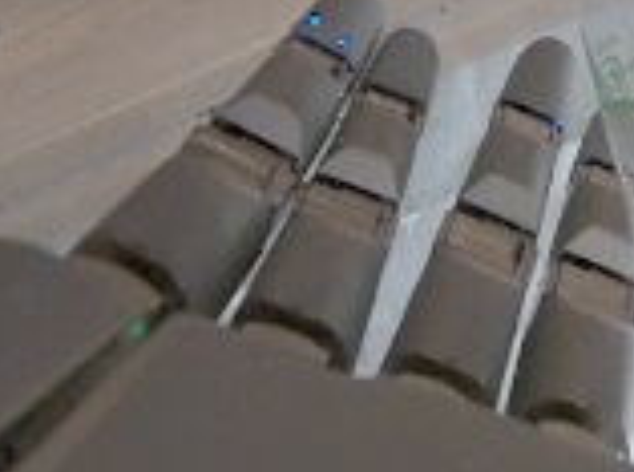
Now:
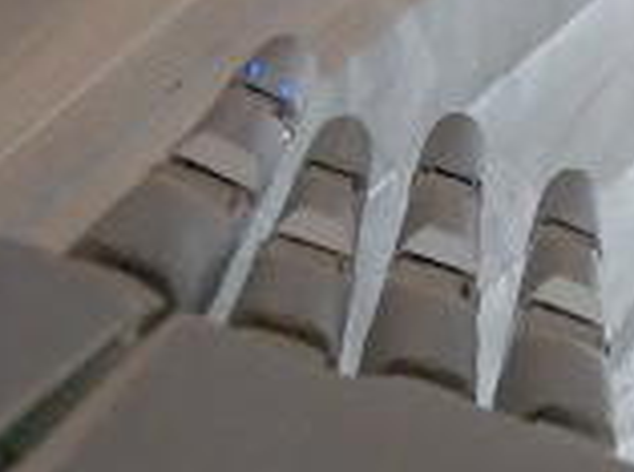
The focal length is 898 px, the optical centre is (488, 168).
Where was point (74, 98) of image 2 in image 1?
[99, 119]
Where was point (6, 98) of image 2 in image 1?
[25, 119]
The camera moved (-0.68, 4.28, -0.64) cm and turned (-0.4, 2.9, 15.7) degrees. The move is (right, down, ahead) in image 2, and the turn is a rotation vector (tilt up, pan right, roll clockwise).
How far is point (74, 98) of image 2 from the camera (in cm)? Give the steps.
In image 1: (99, 119)
Lens distortion: small
Without the rotation = (99, 119) rotated by (0.4, -2.9, -15.7) degrees = (45, 227)
Parallax in y = 227 - 98 = 129 px
Pixels from centre = 227 - 168 = 59 px
Depth = (focal length · move down - pixels from centre · move ahead) / parallax = (898 · 4.28 - 59 · (-0.64)) / 129 = (3843.44 - (-37.76)) / 129 = 3881.2 / 129 = 30.1 cm
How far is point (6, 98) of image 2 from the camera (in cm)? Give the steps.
In image 1: (25, 119)
Lens distortion: small
Without the rotation = (25, 119) rotated by (0.4, -2.9, -15.7) degrees = (-30, 248)
Parallax in y = 248 - 98 = 150 px
Pixels from centre = 248 - 168 = 80 px
Depth = (focal length · move down - pixels from centre · move ahead) / parallax = (898 · 4.28 - 80 · (-0.64)) / 150 = (3843.44 - (-51.2)) / 150 = 3894.64 / 150 = 26.0 cm
